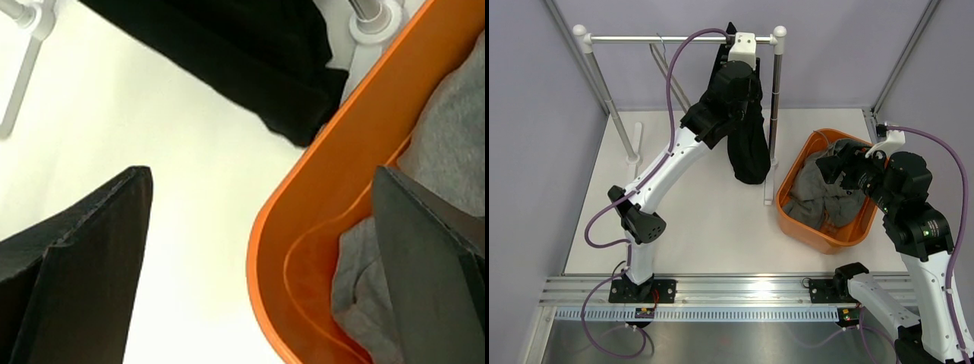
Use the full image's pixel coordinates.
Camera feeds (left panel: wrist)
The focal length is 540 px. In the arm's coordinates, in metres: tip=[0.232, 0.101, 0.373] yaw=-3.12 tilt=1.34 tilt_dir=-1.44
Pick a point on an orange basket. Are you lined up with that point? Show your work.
Orange basket: pixel (295, 226)
Spot straight below the gripper: (447, 298)
Error right in the image ~ -0.081 m
Error up in the image ~ 0.041 m
Image right, in the arm's axes = (cos(yaw), sin(yaw)) = (cos(-3.12), sin(-3.12)) = (-1.000, -0.022)
Image up, in the arm's axes = (-sin(yaw), cos(yaw)) = (0.022, -1.000)
Move = error right * image right + error up * image up = -0.081 * (-1.000, -0.022) + 0.041 * (0.022, -1.000) = (0.082, -0.039) m
New position = tip + move = (0.232, 0.101) + (0.082, -0.039) = (0.314, 0.062) m
Distance to move = sqrt(0.082**2 + (-0.039)**2) = 0.091 m
Lined up (within 0.02 m)? 0.091 >= 0.02, so no
